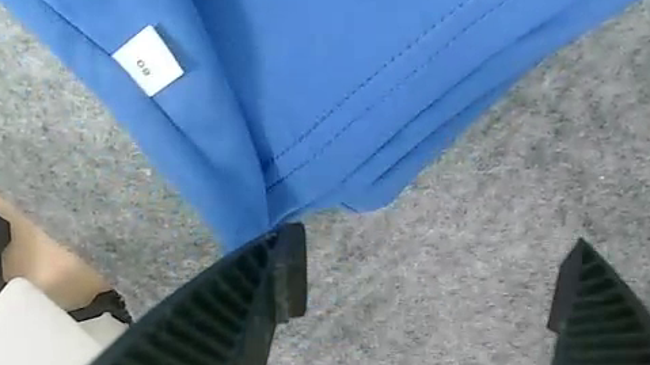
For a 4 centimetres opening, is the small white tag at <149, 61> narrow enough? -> Yes.
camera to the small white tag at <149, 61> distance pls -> The small white tag at <149, 61> sits about 0.175 metres away.
